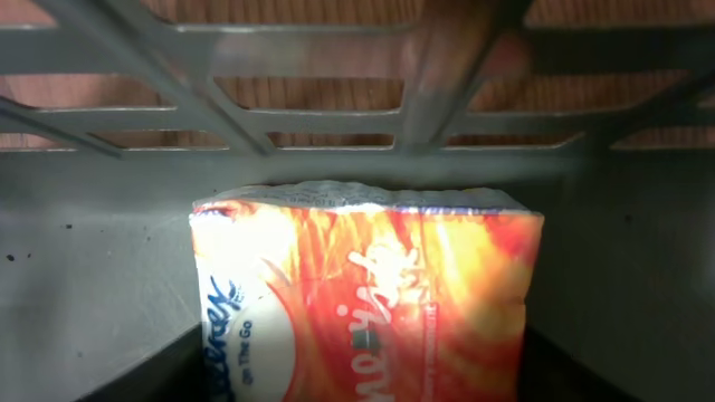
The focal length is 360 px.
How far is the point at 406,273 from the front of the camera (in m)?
0.067

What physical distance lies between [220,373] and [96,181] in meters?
0.074

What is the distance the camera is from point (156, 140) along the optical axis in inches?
4.13

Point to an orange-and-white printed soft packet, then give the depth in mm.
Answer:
(369,302), 68 mm

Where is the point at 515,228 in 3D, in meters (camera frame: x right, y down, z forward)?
(0.028, 0.005, 0.066)

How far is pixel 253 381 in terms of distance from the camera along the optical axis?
6.9cm

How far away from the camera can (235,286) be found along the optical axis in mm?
68

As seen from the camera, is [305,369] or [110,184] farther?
[110,184]

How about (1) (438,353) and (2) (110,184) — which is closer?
(1) (438,353)

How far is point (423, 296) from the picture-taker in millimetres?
68

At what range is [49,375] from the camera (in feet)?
0.347

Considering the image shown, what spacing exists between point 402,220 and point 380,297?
15 millimetres

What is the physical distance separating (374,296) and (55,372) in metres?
0.105

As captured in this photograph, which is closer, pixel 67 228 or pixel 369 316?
pixel 369 316

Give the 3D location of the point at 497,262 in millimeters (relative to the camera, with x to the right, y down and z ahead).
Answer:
(25, 11, 67)

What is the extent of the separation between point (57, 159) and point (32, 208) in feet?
0.053

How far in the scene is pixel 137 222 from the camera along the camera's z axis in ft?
0.347

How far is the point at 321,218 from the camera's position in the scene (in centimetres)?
6.7
